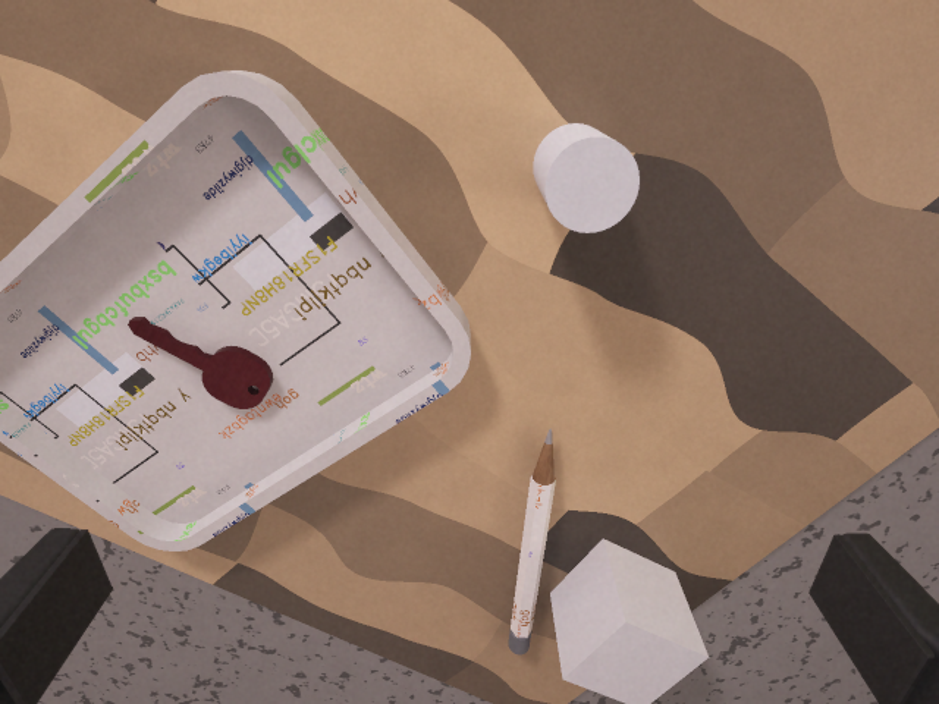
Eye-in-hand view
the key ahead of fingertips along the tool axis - 4.3 inches.
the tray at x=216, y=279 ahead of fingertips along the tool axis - 4.5 inches.
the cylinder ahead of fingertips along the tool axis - 3.3 inches.
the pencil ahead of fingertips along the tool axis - 4.2 inches.
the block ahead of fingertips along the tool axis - 3.0 inches.
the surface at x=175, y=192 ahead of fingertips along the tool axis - 4.5 inches.
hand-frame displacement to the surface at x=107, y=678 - 7.4 inches to the left, 8.7 inches down, 4.7 inches forward.
